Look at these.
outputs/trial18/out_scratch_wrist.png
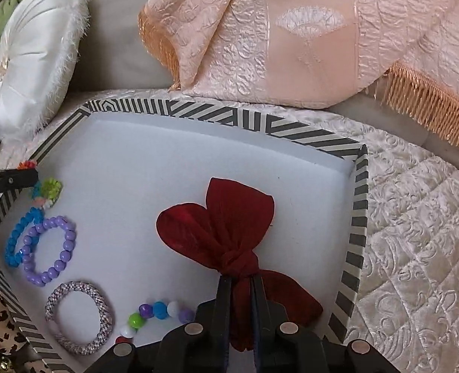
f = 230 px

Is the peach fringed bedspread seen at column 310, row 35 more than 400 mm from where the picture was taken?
no
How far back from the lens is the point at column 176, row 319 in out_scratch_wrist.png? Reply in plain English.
About 117 mm.
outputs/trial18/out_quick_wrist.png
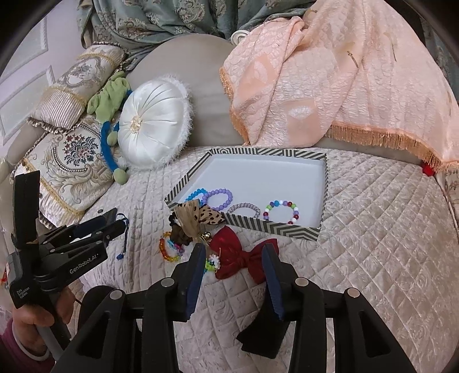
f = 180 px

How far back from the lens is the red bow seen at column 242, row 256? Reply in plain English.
258 mm or so.
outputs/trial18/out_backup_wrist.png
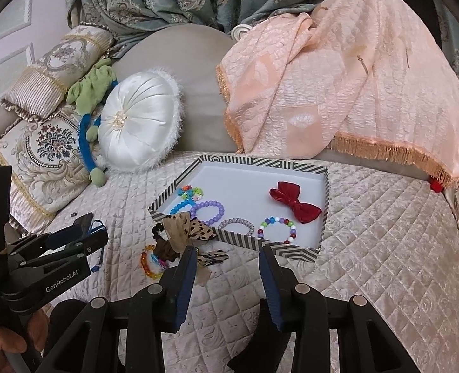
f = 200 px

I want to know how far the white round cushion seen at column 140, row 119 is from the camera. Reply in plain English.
Around 549 mm.
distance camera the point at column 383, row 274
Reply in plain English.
Looks like 212 mm.
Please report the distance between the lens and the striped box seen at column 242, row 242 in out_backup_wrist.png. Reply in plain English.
Approximately 302 mm.
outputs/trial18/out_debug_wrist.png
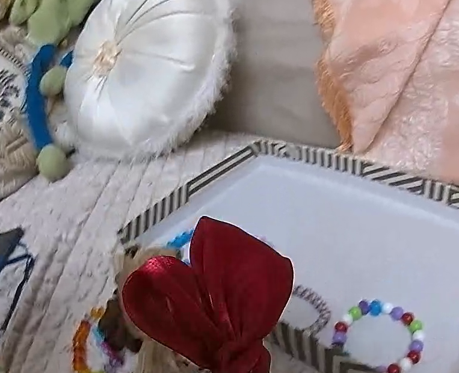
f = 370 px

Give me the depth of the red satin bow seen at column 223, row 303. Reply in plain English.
I'd say 129 mm.
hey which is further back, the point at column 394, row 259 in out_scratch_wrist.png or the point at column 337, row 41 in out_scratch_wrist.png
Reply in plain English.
That would be the point at column 337, row 41 in out_scratch_wrist.png.
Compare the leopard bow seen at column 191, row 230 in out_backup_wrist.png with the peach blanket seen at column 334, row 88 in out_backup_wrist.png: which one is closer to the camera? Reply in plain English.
That's the leopard bow.
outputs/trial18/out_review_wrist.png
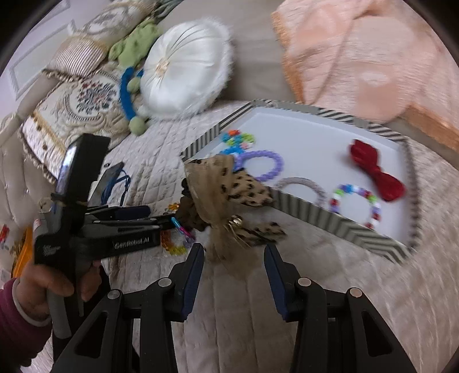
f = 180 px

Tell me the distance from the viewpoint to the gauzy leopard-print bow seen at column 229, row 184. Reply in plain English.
145 mm.
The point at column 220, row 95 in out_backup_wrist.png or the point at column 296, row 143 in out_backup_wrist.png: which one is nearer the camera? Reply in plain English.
The nearer one is the point at column 296, row 143 in out_backup_wrist.png.
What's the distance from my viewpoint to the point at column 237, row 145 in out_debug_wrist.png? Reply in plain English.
607 mm or so.
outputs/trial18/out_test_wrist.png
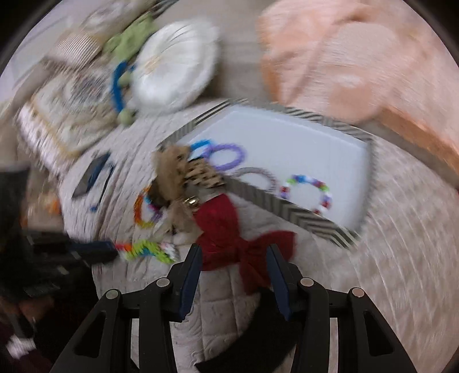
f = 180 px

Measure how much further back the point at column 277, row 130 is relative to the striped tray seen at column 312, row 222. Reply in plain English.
By about 149 mm.
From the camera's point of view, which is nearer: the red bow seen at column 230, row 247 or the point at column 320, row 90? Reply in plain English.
Pretty sure it's the red bow seen at column 230, row 247.
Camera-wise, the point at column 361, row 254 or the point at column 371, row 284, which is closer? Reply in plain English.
Looks like the point at column 371, row 284.
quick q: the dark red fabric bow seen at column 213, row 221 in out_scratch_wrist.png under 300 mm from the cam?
yes
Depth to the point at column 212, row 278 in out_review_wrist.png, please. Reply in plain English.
Around 165 mm.
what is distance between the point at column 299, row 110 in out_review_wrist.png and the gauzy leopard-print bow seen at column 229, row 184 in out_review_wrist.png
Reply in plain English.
Around 270 mm.
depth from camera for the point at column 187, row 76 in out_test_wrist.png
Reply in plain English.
The depth is 394 mm.
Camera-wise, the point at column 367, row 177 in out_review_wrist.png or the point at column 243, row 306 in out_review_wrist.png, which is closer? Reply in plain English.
The point at column 243, row 306 in out_review_wrist.png, by the look of it.
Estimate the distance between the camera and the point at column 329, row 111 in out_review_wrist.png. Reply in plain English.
Close to 260 mm.
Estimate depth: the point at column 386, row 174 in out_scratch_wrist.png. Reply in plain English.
It's roughly 186 mm from the lens.
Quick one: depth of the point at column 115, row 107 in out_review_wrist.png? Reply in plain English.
Its depth is about 487 mm.
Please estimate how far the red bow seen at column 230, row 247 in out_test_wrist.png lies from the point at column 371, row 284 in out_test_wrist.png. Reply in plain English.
roughly 163 mm
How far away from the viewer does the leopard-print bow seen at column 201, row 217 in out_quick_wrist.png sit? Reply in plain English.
I'd estimate 284 mm.
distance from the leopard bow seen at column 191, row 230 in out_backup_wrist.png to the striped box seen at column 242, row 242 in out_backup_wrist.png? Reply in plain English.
I get 83 mm.
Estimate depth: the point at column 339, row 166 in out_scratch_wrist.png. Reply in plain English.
Depth: 177 mm.
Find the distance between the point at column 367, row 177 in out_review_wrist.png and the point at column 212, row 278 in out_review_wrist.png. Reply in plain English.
Around 238 mm, point to point.
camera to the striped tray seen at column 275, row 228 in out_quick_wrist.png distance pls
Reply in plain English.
The striped tray seen at column 275, row 228 in out_quick_wrist.png sits about 281 mm away.
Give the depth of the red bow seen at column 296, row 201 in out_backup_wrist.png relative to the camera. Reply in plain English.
About 352 mm.
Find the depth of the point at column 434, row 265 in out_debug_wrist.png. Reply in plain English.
The point at column 434, row 265 in out_debug_wrist.png sits about 285 mm away.
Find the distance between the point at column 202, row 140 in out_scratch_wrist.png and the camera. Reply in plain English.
Maybe 218 mm.
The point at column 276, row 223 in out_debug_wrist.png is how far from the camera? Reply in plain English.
About 376 mm.
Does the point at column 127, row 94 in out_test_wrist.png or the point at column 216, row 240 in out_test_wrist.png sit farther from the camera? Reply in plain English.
The point at column 127, row 94 in out_test_wrist.png is more distant.
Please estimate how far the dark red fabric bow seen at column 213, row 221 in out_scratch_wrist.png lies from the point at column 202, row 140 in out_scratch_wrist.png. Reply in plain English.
approx 107 mm
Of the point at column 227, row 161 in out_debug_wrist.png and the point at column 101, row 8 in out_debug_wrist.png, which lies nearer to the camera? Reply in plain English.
Should be the point at column 227, row 161 in out_debug_wrist.png.
